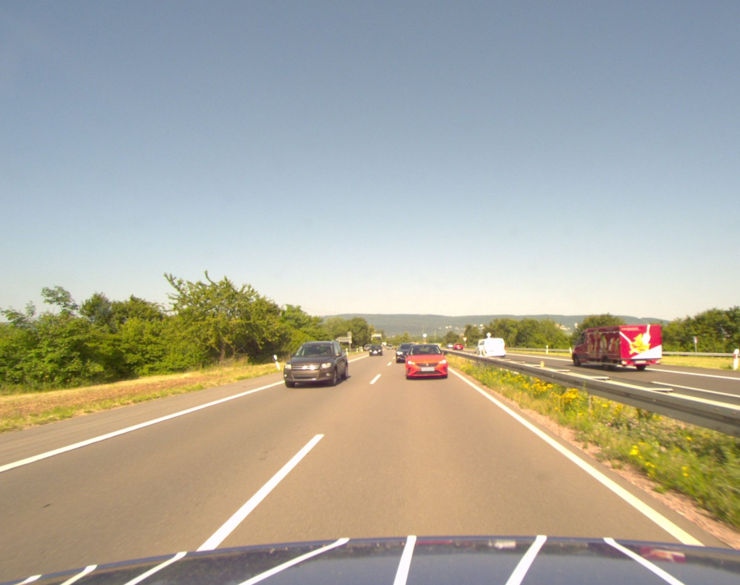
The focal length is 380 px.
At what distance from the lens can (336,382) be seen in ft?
45.8

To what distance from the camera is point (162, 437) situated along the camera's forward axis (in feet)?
24.3

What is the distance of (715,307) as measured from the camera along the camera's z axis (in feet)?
171

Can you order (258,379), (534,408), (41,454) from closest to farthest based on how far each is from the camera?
(41,454) < (534,408) < (258,379)

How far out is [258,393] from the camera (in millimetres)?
13561

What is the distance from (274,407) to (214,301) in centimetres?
2538

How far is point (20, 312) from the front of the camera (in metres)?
27.1

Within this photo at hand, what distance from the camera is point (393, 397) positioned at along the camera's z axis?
11204 millimetres

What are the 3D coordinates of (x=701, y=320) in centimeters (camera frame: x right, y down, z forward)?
(5052, 403, 5304)

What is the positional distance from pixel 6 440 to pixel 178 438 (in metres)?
3.77

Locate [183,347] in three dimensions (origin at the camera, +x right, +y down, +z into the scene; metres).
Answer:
(-17.13, 5.37, 37.55)

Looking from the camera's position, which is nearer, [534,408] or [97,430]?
[534,408]

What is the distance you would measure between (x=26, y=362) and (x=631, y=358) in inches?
1381

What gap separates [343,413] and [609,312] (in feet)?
226

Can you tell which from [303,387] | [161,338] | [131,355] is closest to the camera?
[303,387]

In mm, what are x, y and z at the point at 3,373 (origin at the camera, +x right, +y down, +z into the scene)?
(-23389, 5442, 27130)

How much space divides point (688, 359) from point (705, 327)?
5306cm

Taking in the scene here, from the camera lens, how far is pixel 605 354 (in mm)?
18489

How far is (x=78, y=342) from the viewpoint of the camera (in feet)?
90.7

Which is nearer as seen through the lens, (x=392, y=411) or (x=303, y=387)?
(x=392, y=411)

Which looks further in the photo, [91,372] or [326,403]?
[91,372]

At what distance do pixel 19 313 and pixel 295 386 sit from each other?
905 inches

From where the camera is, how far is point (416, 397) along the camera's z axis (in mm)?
11011
